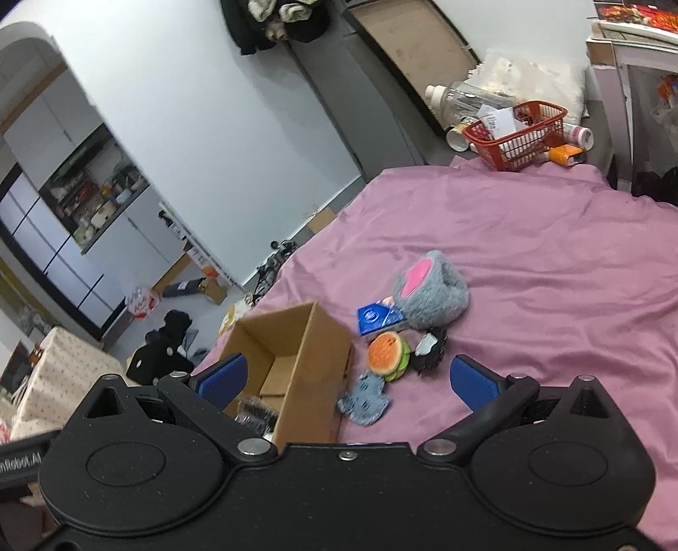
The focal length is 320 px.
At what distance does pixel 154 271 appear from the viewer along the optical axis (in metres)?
2.324

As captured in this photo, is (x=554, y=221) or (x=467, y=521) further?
(x=554, y=221)

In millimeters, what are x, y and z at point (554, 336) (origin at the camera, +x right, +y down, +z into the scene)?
(201, 55, 257)

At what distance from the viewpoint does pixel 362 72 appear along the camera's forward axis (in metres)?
1.154

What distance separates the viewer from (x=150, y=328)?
6.581 feet

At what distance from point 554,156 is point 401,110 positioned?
1.275 feet

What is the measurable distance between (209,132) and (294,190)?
539 millimetres

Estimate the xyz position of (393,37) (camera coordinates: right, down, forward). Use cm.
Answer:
(12.3, -64.5, 65.3)

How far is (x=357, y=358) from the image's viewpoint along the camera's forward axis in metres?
0.399

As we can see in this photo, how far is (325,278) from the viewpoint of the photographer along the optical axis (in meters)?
0.557

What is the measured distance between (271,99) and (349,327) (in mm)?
1379

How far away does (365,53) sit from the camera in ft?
2.070

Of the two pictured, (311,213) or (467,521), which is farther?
(311,213)

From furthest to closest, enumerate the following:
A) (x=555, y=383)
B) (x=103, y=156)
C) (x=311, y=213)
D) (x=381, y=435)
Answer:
(x=103, y=156)
(x=311, y=213)
(x=381, y=435)
(x=555, y=383)

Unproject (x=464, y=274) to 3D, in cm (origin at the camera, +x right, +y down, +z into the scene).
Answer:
(15.4, -0.8, 39.7)

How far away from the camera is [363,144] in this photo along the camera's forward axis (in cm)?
158.0

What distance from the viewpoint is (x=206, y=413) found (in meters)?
0.066

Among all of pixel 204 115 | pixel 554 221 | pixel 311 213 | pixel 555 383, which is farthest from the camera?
pixel 311 213

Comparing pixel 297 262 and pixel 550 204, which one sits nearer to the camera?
pixel 550 204

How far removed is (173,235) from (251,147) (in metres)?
1.388

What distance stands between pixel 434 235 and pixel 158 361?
128.8cm

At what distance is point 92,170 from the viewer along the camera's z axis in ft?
6.719

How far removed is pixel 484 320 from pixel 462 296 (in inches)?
1.53
